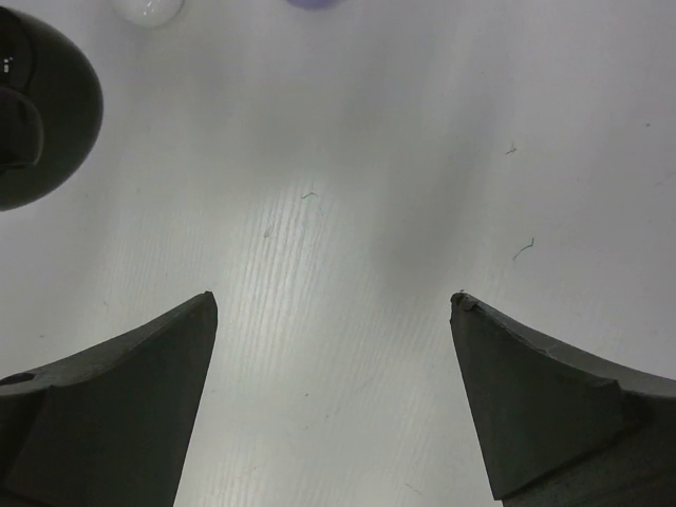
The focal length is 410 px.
The surface at (x=581, y=56): how much farther than the surface at (x=74, y=153) (centimetres)? Use a full sentence. Answer: The depth of the surface at (x=581, y=56) exceeds that of the surface at (x=74, y=153) by 11.9 cm.
Depth-wise, the surface at (x=58, y=107) or the surface at (x=388, y=463): which comes first? Use a full sentence. Answer: Comparing how far the surface at (x=58, y=107) and the surface at (x=388, y=463) are from the camera, the nearer is the surface at (x=58, y=107).
Depth estimate for the surface at (x=284, y=179), please. (in centimetres) Use a full sentence. Answer: Seen from the camera, the surface at (x=284, y=179) lies at a depth of 26.7 cm.
Say which is nearer to the lens: the surface at (x=280, y=75) or the surface at (x=51, y=96). Use a full sentence. Answer: The nearer to the camera, of the surface at (x=280, y=75) and the surface at (x=51, y=96), is the surface at (x=51, y=96).
Please compute the straight-line distance between the surface at (x=58, y=107) and the surface at (x=284, y=179). (in centimetres) Use a full sentence. Answer: From the surface at (x=58, y=107) to the surface at (x=284, y=179) it is 17.6 cm.
